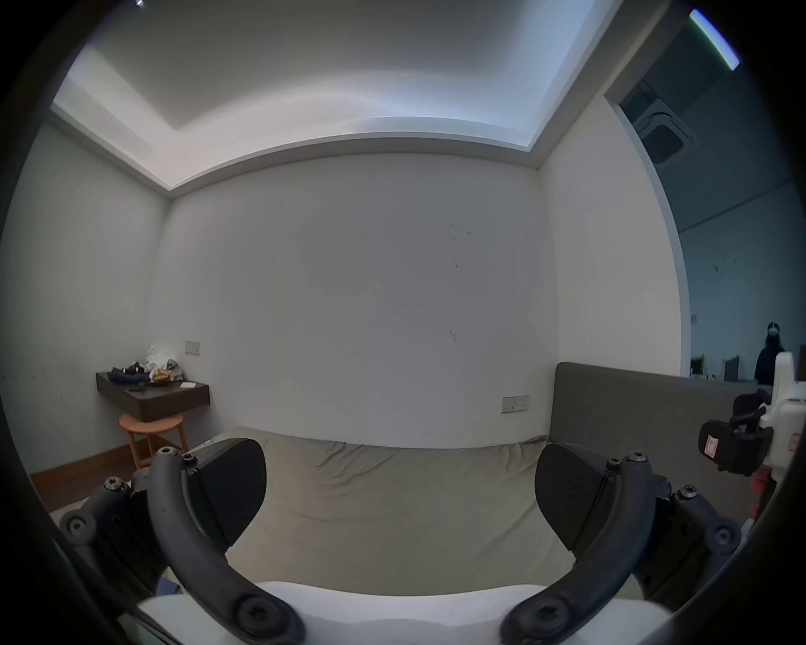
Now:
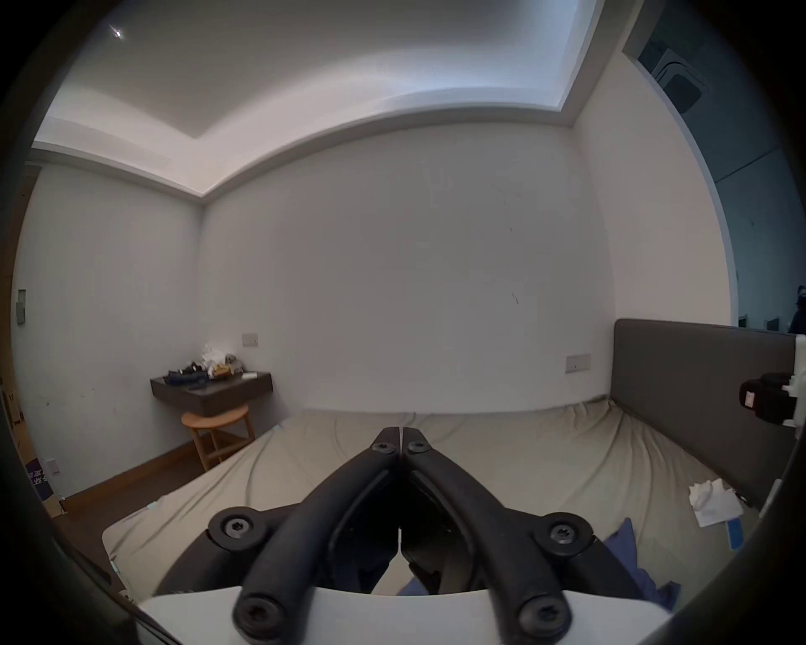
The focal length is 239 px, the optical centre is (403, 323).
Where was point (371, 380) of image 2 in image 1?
[304, 405]
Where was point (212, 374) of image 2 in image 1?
[152, 378]
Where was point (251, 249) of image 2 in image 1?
[205, 255]
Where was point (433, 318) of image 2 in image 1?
[369, 349]
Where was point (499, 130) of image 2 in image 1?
[464, 166]
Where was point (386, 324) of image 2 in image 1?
[323, 350]
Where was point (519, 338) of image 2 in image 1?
[455, 376]
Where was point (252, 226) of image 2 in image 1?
[210, 232]
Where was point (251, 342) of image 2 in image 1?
[193, 350]
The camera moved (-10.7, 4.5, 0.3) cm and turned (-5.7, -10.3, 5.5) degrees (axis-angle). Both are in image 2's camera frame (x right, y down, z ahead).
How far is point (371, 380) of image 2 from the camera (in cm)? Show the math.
Match in image 1: (304, 405)
Lens distortion: too large to triangulate
Depth ~ 138.7 cm
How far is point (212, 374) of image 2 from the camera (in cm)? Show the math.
Match in image 1: (152, 378)
Lens distortion: too large to triangulate
Depth ~ 126.4 cm
